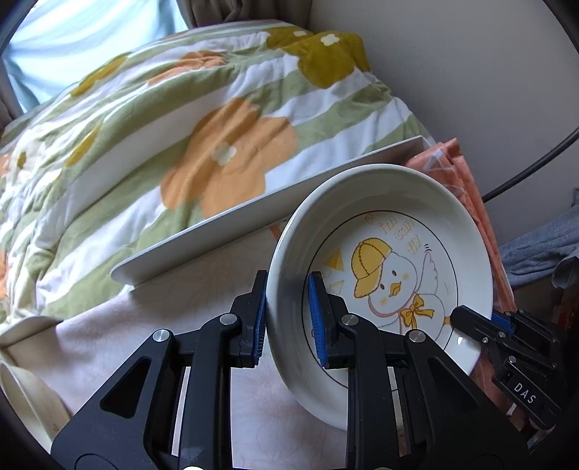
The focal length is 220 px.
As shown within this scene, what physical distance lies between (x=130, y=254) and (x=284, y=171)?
0.307 meters

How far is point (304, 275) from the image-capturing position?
5.35 inches

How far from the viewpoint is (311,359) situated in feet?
0.372

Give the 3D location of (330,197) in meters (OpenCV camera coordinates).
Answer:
(0.025, -0.015, 0.138)

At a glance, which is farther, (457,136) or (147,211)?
(457,136)

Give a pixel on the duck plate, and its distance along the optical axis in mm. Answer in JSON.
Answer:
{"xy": [397, 231], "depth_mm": 157}

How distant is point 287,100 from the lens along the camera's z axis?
0.437m

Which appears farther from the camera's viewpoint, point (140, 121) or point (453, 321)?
point (140, 121)

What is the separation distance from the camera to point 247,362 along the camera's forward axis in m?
0.069

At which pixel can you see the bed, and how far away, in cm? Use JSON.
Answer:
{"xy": [181, 144], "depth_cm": 37.5}

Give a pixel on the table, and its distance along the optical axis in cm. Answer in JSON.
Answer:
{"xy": [144, 316], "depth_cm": 11.7}

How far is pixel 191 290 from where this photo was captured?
0.431 feet

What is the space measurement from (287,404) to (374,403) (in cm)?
10.2

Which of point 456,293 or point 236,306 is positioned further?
point 456,293

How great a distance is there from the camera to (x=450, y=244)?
14.6 cm

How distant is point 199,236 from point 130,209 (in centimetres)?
30.3

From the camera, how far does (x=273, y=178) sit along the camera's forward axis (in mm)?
371

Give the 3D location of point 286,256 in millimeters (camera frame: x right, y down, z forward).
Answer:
(-2, 19, 120)

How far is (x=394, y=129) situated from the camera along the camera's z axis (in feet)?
1.459

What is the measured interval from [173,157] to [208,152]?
2.89 inches
